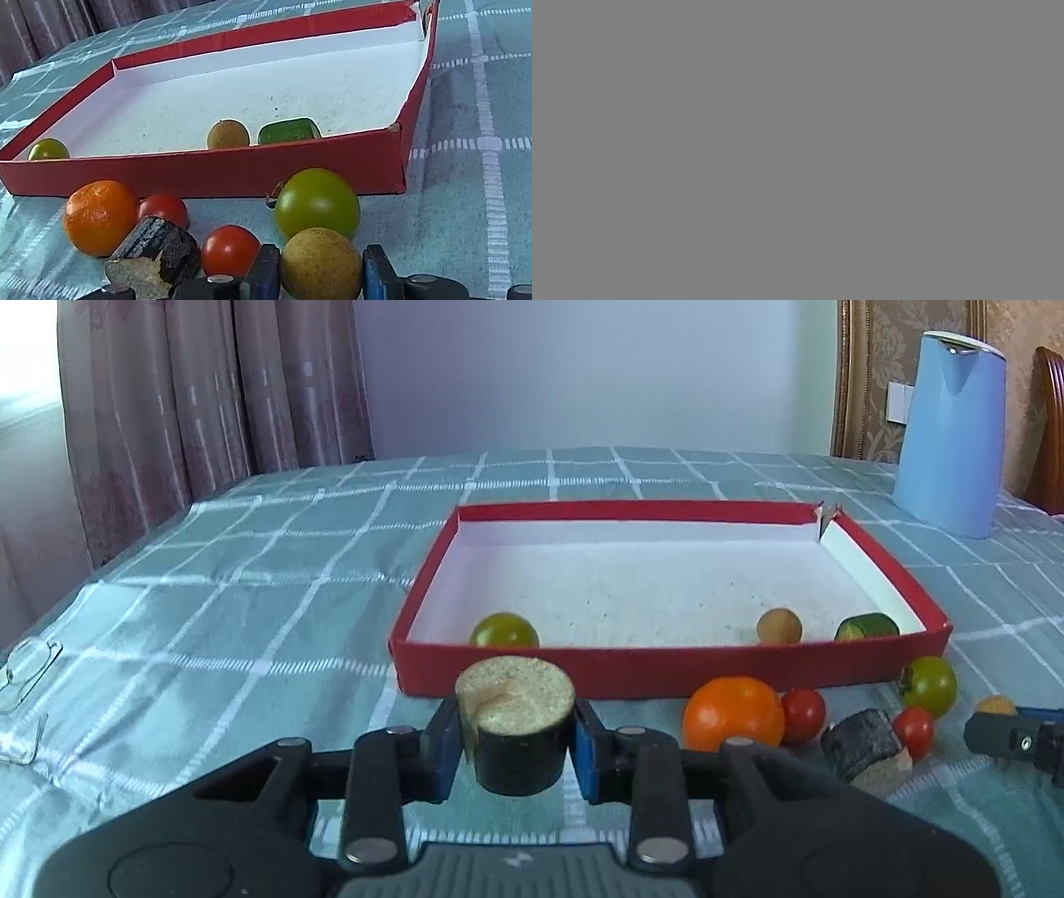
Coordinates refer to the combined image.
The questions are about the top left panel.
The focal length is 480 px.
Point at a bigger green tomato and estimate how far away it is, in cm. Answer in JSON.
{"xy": [317, 203], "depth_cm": 18.7}
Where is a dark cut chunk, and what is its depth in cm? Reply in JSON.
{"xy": [157, 258], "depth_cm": 17.9}
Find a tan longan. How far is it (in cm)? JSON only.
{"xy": [321, 270], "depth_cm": 12.5}
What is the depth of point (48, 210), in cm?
28.8
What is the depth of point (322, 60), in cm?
37.2
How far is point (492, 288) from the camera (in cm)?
15.7
